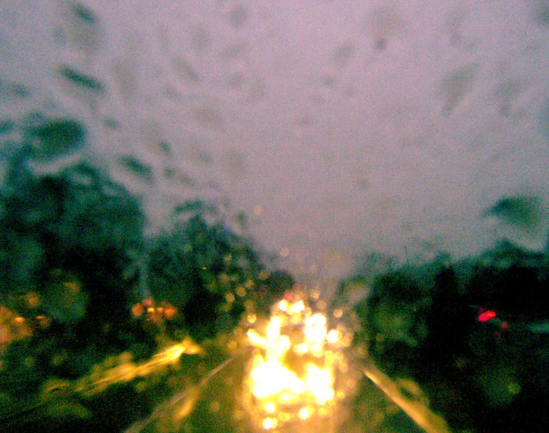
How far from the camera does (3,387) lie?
58.3 ft

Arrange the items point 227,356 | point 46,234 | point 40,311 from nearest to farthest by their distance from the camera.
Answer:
1. point 40,311
2. point 46,234
3. point 227,356

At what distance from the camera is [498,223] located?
6869 centimetres

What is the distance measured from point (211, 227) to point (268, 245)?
13.3 metres

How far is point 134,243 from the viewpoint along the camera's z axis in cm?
1109

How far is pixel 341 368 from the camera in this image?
10.5 meters

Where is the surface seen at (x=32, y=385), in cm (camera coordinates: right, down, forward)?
(-1127, 773, 1812)

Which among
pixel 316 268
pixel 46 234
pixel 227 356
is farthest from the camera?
pixel 316 268

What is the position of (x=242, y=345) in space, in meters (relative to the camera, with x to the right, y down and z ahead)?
(-1.46, 5.60, 17.47)

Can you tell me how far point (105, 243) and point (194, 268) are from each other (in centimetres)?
919

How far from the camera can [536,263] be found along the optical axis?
2829 inches

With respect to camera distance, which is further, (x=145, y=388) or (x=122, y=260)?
(x=122, y=260)

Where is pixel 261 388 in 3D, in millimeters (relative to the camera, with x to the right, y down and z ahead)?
(-299, 3560, 8165)

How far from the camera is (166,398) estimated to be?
25.1ft

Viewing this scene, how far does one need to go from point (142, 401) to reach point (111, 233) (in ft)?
14.8

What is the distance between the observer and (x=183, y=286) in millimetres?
21964

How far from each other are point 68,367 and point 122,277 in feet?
11.7

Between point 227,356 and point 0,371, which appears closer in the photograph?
point 227,356

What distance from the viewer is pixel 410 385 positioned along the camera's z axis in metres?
7.47

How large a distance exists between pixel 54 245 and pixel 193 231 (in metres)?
15.3

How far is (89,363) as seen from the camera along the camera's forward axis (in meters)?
24.4

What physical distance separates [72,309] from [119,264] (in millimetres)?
2824

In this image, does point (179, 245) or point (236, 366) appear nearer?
point (236, 366)
